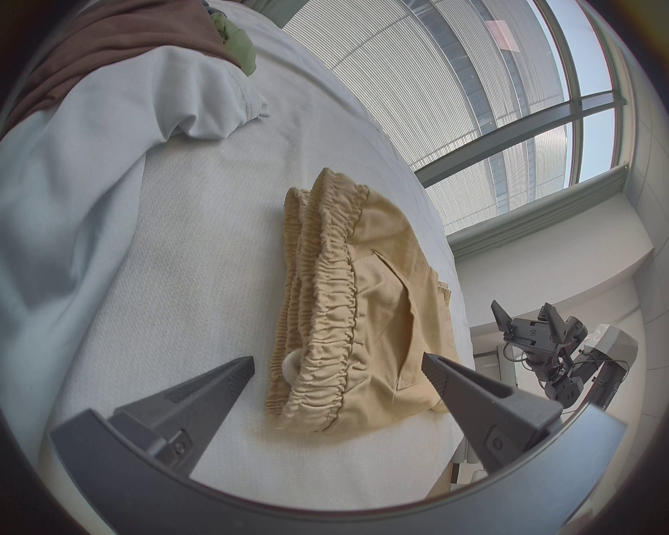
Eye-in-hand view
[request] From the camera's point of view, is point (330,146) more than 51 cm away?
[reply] Nope
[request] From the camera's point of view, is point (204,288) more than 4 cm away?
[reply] Yep
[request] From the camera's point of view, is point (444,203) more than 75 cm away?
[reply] Yep
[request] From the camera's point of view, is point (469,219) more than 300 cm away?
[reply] Nope
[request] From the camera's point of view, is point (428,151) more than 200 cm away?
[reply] Nope
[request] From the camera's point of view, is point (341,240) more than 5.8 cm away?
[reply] Yep
